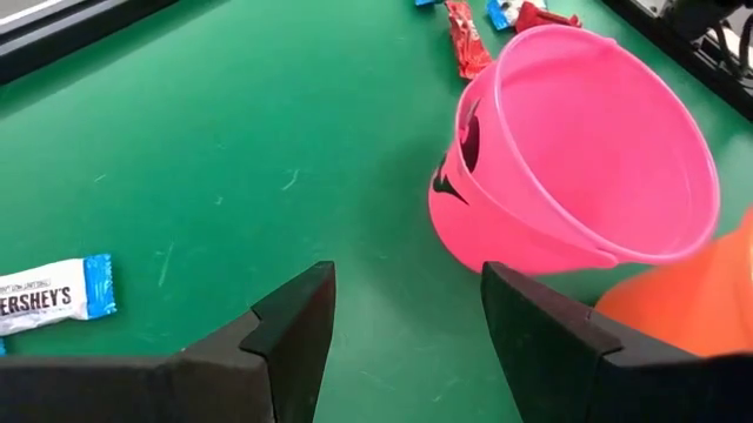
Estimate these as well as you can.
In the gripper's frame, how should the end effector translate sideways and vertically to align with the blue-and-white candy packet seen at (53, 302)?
17.2 centimetres left, 5.0 centimetres down.
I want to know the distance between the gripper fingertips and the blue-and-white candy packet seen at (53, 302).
19.1 centimetres.
